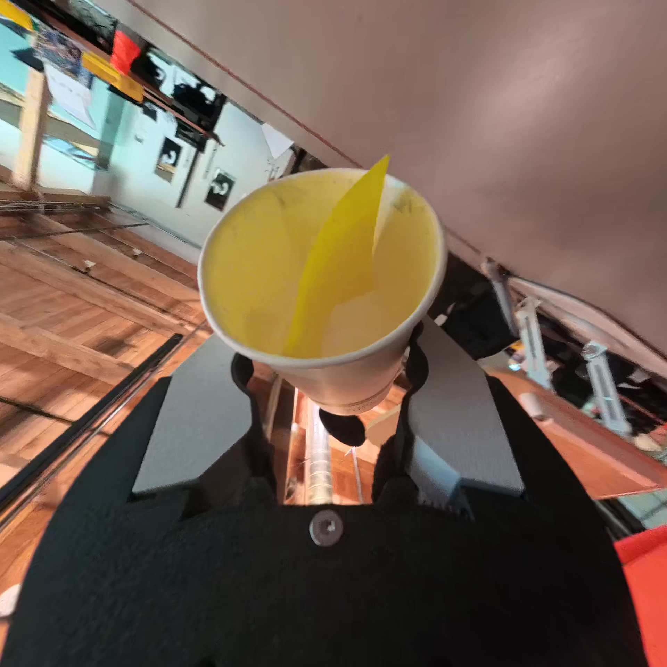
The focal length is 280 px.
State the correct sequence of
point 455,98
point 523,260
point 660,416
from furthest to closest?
point 660,416 → point 523,260 → point 455,98

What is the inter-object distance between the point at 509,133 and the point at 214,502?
0.519 feet

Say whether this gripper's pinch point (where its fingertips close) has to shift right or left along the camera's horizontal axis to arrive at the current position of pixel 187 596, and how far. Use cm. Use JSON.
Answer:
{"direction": "left", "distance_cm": 2.2}

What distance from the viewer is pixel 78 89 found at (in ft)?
6.938

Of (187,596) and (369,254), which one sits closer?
(187,596)

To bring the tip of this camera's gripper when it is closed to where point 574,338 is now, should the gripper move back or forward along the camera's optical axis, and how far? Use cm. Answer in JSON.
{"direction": "forward", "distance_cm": 40.1}

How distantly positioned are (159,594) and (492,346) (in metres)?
1.131

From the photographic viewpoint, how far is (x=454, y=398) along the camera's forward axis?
81mm

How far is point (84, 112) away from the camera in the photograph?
226.0cm

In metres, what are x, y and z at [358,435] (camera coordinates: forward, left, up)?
(1.969, -0.175, -0.720)

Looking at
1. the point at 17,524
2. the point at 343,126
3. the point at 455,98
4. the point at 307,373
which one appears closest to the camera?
the point at 307,373

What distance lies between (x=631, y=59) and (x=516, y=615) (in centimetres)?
11.1

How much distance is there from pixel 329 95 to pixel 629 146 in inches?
6.54

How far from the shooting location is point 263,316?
0.132m

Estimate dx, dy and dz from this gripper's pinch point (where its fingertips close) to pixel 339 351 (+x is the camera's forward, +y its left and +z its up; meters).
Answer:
(0.010, -0.004, -0.025)

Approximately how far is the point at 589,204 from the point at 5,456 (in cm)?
318.8

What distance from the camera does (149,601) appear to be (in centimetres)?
4.1

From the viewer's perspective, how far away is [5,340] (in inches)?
110.11

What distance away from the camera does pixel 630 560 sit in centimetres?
33.6

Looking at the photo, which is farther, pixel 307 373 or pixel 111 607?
pixel 307 373

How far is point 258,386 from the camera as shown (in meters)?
4.523

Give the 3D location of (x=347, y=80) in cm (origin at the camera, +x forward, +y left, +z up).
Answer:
(14.8, -0.8, 13.4)

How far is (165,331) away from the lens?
167.62 inches

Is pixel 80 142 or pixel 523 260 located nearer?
pixel 523 260

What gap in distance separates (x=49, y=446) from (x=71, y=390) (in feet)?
3.434

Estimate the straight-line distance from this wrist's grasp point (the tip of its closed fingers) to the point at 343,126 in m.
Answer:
0.168

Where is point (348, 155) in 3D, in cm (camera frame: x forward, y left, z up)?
(30.5, -1.6, 19.3)
